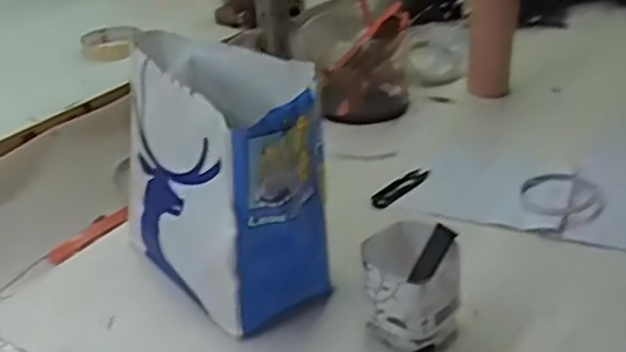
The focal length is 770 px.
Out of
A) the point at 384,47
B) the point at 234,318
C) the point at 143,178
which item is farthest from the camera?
the point at 384,47

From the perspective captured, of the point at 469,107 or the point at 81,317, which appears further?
the point at 469,107

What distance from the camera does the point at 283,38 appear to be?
108.5 centimetres

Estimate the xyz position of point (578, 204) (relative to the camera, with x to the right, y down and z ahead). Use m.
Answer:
(0.290, 0.031, 0.837)

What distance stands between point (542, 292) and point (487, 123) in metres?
0.467

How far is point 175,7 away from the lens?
46.66 inches

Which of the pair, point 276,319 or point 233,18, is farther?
point 233,18

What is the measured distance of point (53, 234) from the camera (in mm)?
863

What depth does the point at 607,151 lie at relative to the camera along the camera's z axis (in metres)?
0.900

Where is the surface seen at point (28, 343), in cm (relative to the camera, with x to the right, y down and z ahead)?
(-25.9, 15.3, 70.0)

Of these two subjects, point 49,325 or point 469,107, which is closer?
point 49,325

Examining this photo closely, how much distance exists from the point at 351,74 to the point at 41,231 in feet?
1.472

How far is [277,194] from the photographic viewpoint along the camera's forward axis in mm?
629

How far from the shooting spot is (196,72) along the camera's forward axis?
765 millimetres

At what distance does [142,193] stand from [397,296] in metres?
0.280

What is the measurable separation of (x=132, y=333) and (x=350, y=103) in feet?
1.564

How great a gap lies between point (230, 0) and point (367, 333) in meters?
0.608

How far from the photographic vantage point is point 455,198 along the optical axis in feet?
3.058

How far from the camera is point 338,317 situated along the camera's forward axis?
0.703 m

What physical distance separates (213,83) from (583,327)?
1.336ft

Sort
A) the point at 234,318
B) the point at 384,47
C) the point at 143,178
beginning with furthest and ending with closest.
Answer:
the point at 384,47, the point at 143,178, the point at 234,318

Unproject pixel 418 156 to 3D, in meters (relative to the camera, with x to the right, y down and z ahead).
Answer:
(0.131, -0.024, 0.952)

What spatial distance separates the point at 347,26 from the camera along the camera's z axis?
1.238m
